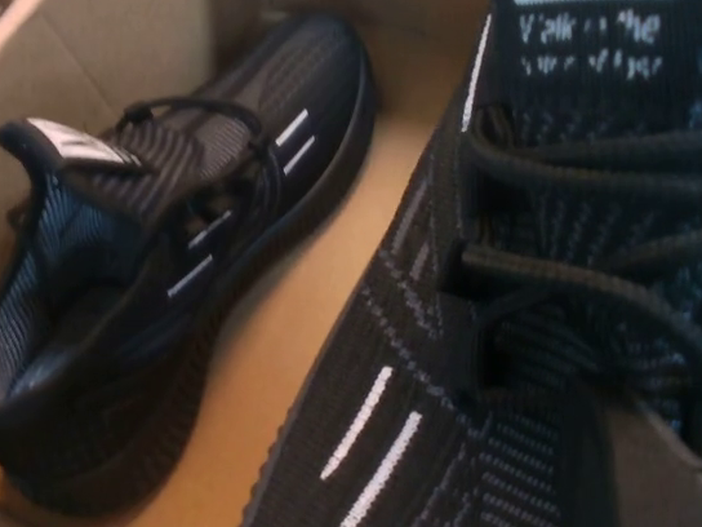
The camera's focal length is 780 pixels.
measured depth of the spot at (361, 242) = 376 millimetres
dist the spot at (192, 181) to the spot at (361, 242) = 94 millimetres
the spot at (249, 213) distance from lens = 335 millimetres
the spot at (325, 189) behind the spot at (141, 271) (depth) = 73 millimetres
